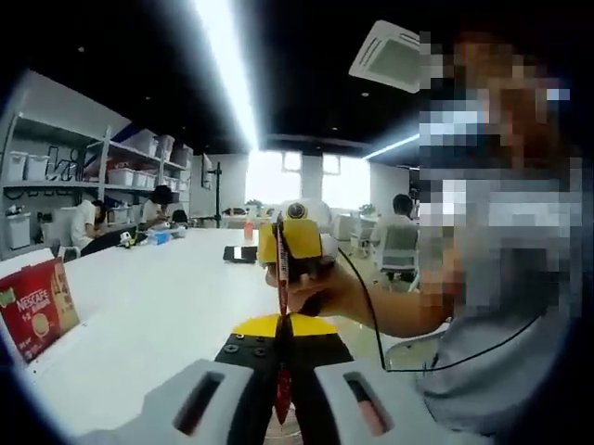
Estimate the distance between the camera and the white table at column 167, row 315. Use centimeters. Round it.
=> 38
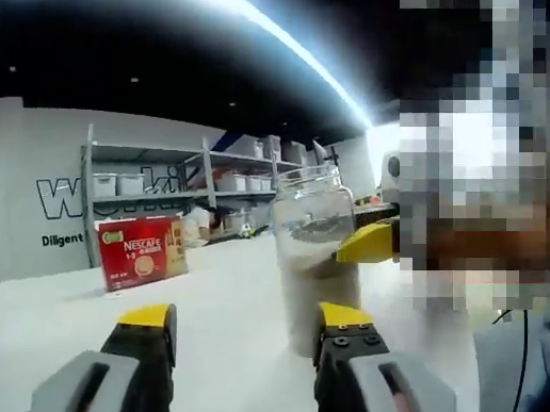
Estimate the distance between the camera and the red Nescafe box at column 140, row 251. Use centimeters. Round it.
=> 48
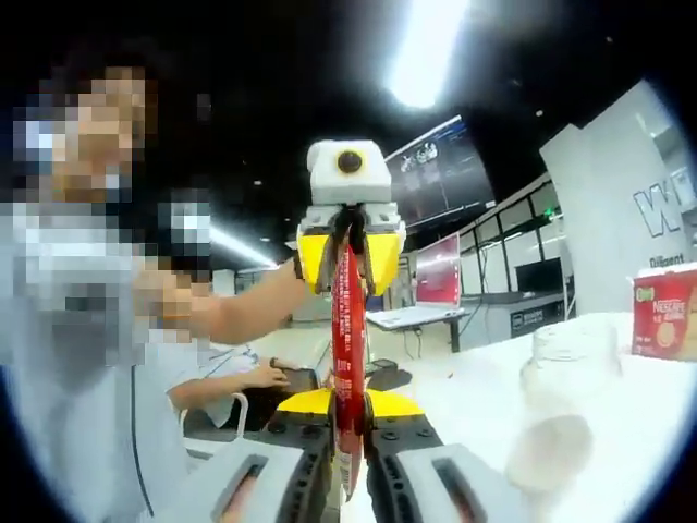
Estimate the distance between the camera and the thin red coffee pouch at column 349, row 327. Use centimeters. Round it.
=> 11
